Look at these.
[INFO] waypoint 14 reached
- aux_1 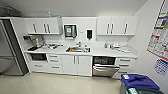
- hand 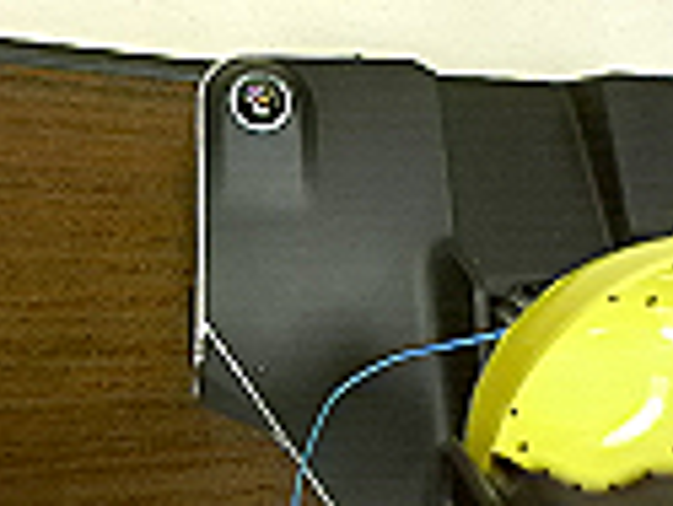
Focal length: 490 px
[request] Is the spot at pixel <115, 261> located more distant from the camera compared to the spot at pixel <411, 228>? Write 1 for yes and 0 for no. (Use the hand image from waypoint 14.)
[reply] 1
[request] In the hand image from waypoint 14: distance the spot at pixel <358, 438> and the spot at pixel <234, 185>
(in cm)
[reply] 24.4 cm
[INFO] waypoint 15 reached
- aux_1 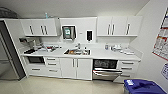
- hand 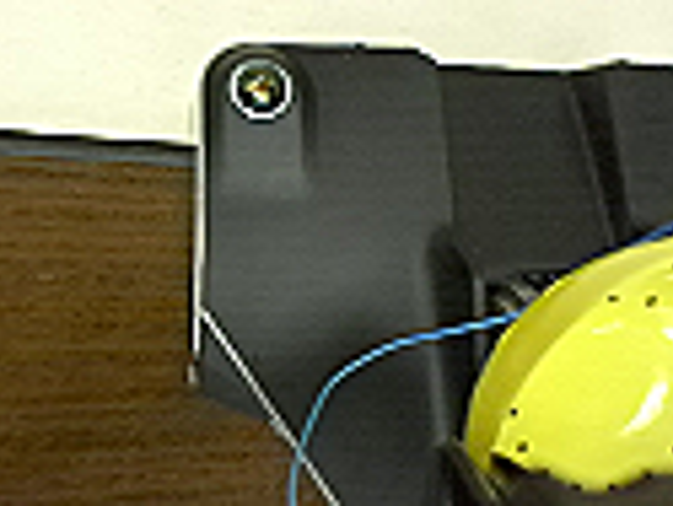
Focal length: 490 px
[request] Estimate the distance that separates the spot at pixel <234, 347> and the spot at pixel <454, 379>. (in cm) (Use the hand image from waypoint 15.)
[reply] 18.4 cm
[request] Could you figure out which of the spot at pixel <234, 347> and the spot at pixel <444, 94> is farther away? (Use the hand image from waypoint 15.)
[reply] the spot at pixel <444, 94>
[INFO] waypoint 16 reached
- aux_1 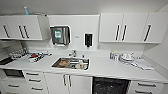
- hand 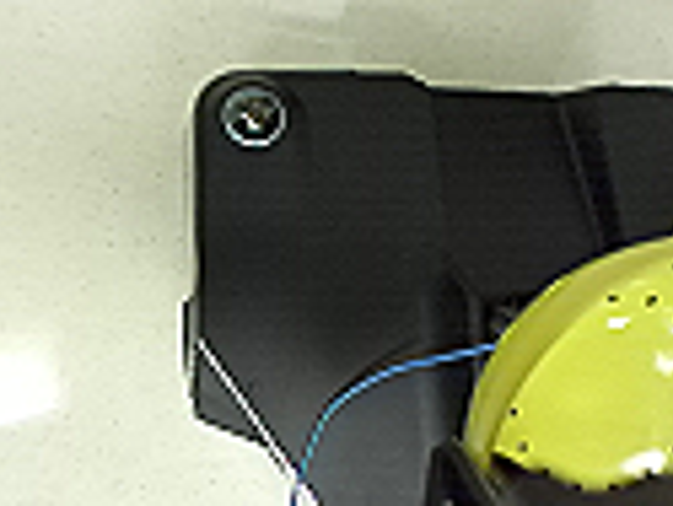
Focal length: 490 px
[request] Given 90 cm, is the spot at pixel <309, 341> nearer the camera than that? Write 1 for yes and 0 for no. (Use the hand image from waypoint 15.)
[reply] 1
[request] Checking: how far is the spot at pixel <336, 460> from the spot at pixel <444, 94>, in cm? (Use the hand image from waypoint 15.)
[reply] 38.2 cm
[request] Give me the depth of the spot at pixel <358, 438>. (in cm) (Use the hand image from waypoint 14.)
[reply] 40.8 cm
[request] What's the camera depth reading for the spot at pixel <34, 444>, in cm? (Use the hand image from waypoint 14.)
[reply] 64.1 cm
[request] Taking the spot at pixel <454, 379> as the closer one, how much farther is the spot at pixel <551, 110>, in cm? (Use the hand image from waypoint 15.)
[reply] 13.7 cm
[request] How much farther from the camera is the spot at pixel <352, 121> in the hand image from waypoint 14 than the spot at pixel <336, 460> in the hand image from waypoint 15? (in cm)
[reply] 7.2 cm
